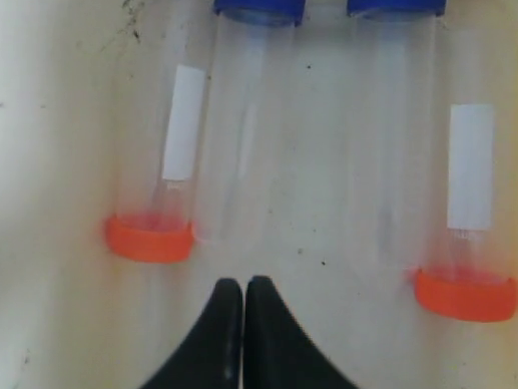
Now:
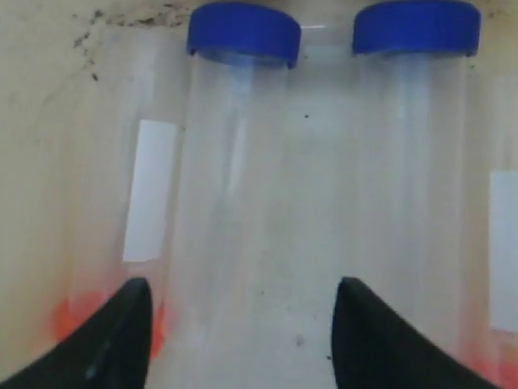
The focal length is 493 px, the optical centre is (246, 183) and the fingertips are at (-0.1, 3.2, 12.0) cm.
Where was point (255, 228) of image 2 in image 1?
[266, 158]
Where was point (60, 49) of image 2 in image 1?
[113, 7]
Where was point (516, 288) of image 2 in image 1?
[468, 195]
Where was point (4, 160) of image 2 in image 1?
[70, 97]
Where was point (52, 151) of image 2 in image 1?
[103, 94]
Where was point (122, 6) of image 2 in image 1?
out of view
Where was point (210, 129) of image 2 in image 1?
[232, 77]
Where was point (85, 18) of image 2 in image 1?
out of view
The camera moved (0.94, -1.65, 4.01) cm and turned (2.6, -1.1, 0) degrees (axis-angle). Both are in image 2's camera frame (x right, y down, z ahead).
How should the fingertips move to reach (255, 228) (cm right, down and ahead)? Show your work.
Match in image 1: (266, 158)
Lens distortion: small
With the camera's turn undone = (266, 158) rotated by (-2.6, 1.1, 0) degrees = (275, 180)
Parallax in y = 180 - 228 = -48 px
Pixels from centre = 180 - 183 = -3 px
Depth = (focal length * move down - pixels from centre * move ahead) / parallax = (493 * (-1.65) - (-3) * 4.01) / (-48) = (-813.45 - (-12.03)) / (-48) = -801.42 / (-48) = 16.7 cm
Right of the camera = (x - centre x) * depth / focal length = (255 - 246) * 16.7 / 493 = 0.3 cm
Down from the camera = (y - centre y) * depth / focal length = (228 - 183) * 16.7 / 493 = 1.5 cm
Offset = (right, down, depth) - fingertips = (0.3, 1.5, 16.7) - (-0.1, 3.2, 12.0) = (0.4, -1.7, 4.7) cm
Between the fingers? no
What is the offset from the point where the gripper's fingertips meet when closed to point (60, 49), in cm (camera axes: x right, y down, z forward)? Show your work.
Match in image 1: (113, 7)
Lens distortion: small
With the camera's turn undone = (113, 7) rotated by (-2.6, 1.1, 0) degrees = (125, 33)
Parallax in x = 125 - 60 = 65 px
Pixels from centre = 125 - 246 = -121 px
Depth = (focal length * move right - pixels from centre * move ahead) / parallax = (493 * 0.94 - (-121) * 4.01) / 65 = (463.42 - (-485.21)) / 65 = 948.63 / 65 = 14.6 cm
Right of the camera = (x - centre x) * depth / focal length = (60 - 246) * 14.6 / 493 = -5.5 cm
Down from the camera = (y - centre y) * depth / focal length = (49 - 183) * 14.6 / 493 = -4.0 cm
Offset = (right, down, depth) - fingertips = (-5.5, -4.0, 14.6) - (-0.1, 3.2, 12.0) = (-5.4, -7.2, 2.6) cm
Between the fingers? no
